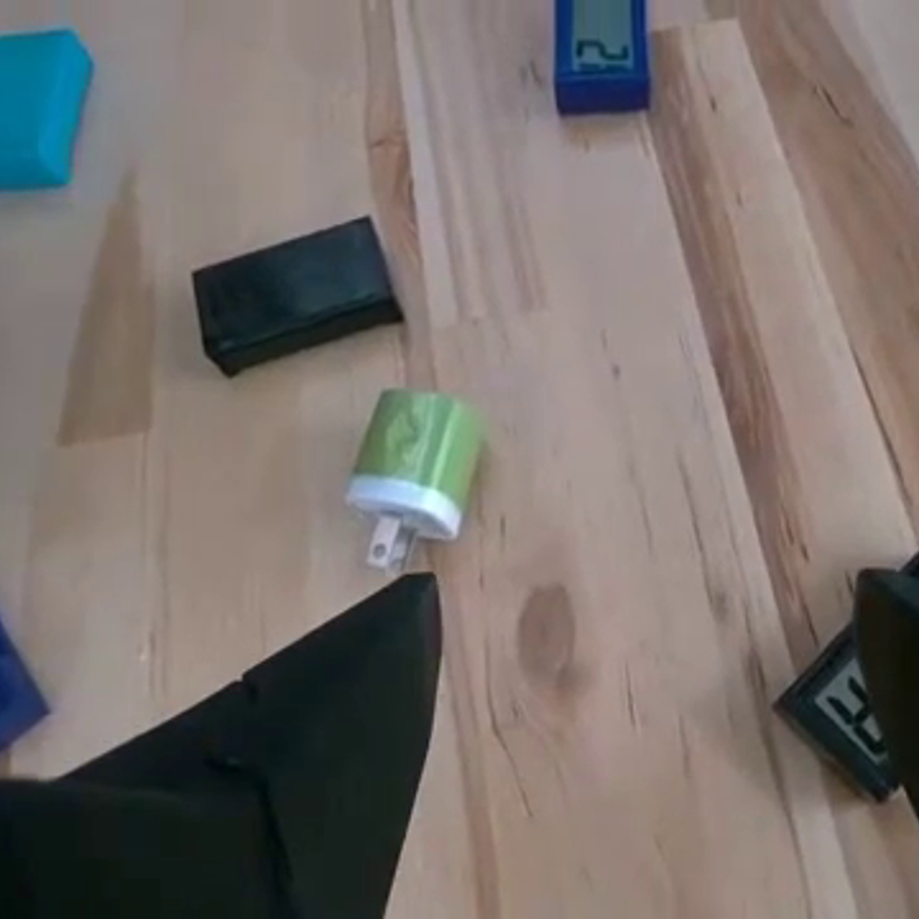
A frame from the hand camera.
What forward distance along the approach axis separates the fingertips from the green-and-white plug seen at x=412, y=465? Answer in a sentence. Answer: Looking down the gripper's axis, the fingertips are behind the green-and-white plug seen at x=412, y=465 by 11.5 cm.
Which way is the green-and-white plug seen at x=412, y=465 from the gripper, left or right? Answer in a sentence. Answer: To center on the green-and-white plug seen at x=412, y=465, the arm must translate left.
